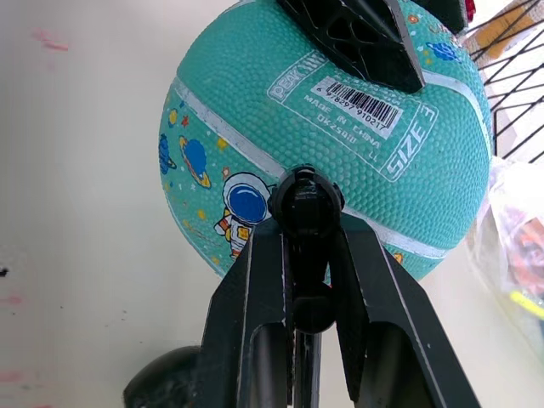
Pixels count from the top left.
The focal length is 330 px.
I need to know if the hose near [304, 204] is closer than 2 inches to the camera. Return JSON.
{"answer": false}
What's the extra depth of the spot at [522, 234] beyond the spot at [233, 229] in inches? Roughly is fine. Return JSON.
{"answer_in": 11}
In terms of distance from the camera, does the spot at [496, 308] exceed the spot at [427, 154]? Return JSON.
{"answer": true}
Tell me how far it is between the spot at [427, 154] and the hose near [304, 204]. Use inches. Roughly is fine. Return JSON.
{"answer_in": 2}
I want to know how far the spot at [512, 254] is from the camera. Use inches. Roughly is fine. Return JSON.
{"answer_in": 15}
